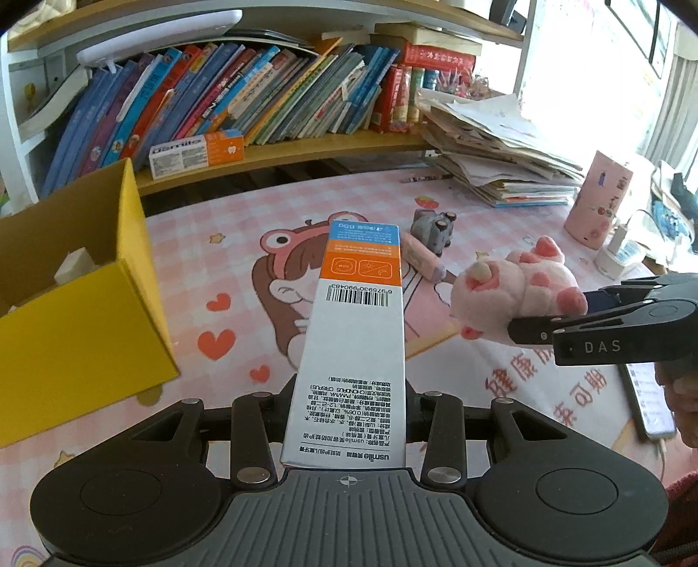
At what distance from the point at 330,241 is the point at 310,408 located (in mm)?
92

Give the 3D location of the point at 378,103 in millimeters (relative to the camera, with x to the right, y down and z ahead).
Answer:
(54, -386, 551)

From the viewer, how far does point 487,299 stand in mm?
212

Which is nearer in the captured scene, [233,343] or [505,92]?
[233,343]

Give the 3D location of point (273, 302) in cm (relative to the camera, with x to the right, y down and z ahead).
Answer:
(-7.2, 0.2, 29.9)

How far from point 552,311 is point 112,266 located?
273 millimetres

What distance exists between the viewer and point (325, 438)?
0.093 metres

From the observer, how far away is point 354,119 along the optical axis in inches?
21.56

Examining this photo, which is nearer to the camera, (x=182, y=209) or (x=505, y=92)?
(x=182, y=209)

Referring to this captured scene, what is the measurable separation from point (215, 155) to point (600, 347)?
1.626 feet

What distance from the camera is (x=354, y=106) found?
53.2 cm

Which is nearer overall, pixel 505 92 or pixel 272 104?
pixel 272 104

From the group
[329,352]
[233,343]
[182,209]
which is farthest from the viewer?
[182,209]

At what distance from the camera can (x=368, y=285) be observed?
0.144 meters

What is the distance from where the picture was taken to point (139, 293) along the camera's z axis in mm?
169

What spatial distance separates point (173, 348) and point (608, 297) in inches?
14.16

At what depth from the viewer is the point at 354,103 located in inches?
20.75

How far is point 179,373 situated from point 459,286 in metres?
0.226

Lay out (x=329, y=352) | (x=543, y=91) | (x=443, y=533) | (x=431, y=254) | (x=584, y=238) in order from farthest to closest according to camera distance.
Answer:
(x=543, y=91), (x=584, y=238), (x=431, y=254), (x=329, y=352), (x=443, y=533)

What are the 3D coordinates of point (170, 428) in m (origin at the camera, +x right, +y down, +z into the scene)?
(-0.052, 0.037, 0.079)

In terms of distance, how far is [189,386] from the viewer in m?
0.227

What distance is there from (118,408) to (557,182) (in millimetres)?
691

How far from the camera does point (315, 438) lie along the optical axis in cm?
9.3
